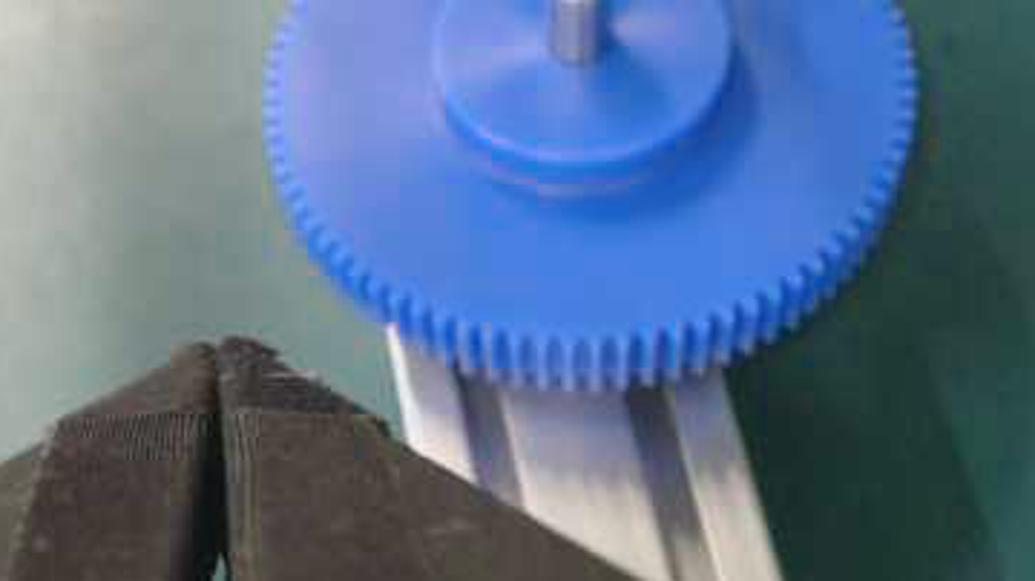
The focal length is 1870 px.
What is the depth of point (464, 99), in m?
0.336
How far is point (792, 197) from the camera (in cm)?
32.4
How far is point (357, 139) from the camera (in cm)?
34.6
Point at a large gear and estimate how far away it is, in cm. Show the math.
Location: (622, 220)
Opposite edges: (277, 184), (908, 54)
Apparent span = √((908 − 277)² + (184 − 54)²) = 644 px
Physical span ≈ 11.5 cm
Distance from the camera = focal length × physical span ÷ apparent span = 1870 × 11.5 ÷ 644 = 33.4 cm
